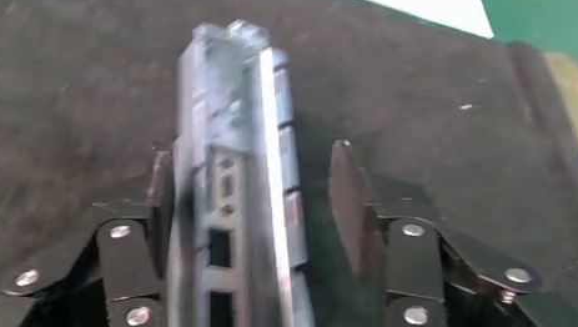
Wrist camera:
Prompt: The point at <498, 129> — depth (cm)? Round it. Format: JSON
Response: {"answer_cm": 29}

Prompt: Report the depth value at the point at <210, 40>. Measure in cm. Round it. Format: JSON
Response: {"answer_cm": 18}

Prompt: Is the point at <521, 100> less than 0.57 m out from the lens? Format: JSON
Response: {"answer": true}

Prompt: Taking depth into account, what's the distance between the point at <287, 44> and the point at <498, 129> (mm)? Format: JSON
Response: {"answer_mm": 121}

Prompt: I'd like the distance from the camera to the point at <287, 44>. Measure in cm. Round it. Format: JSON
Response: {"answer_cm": 23}

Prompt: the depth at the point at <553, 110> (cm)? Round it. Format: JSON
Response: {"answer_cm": 31}

